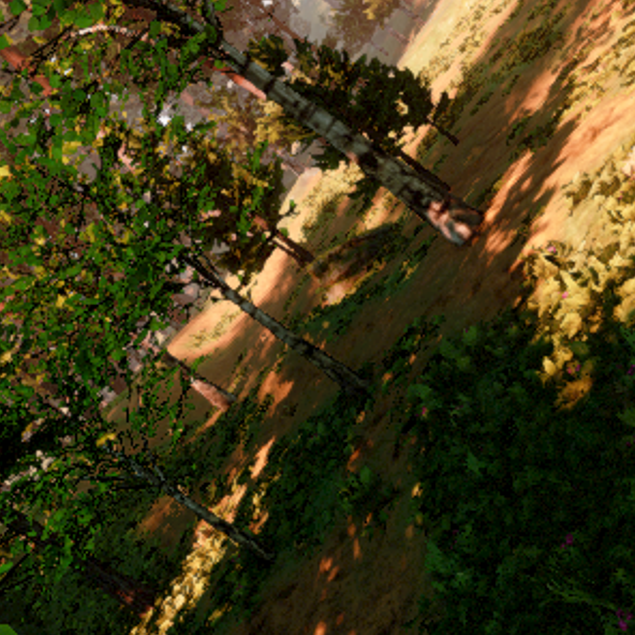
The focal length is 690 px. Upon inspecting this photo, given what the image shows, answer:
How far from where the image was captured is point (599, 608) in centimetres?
483

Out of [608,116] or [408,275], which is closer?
[608,116]

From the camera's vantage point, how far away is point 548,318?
8.49 m

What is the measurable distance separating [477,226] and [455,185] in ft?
17.1

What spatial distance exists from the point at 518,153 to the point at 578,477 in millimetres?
9713

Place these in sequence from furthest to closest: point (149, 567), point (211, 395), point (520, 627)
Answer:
point (211, 395) > point (149, 567) > point (520, 627)

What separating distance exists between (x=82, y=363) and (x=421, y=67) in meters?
32.7

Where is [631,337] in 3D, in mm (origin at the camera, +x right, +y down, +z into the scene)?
(2658, 157, 5887)

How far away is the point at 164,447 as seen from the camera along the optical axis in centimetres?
2656

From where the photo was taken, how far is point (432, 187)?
507 inches

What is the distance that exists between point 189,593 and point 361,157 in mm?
9640

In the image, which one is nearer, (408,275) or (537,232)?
(537,232)

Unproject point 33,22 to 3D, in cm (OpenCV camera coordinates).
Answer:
(-401, -417, 939)

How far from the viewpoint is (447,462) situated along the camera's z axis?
28.0 feet

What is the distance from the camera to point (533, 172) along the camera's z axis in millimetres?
12279

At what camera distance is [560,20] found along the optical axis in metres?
18.6

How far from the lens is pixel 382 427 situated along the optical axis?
11207 mm

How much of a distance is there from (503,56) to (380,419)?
15.7 meters

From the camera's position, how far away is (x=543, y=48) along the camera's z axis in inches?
720

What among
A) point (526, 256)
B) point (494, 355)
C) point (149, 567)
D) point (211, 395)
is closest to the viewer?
point (494, 355)

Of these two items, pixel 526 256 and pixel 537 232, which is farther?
pixel 537 232

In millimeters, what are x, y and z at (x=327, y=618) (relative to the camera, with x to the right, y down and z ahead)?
(116, 3859, 9083)

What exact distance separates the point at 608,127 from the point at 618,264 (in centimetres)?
364
